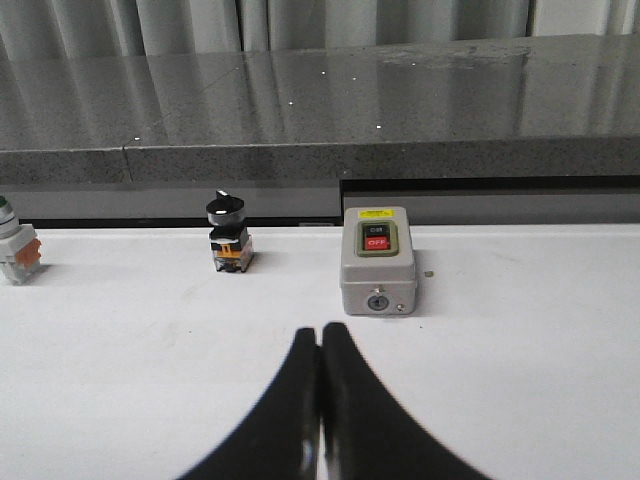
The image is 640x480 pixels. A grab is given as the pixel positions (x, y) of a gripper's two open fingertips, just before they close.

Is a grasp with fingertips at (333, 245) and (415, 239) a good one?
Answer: Yes

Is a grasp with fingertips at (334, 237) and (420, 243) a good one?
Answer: Yes

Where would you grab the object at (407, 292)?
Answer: [[330, 263], [423, 262]]

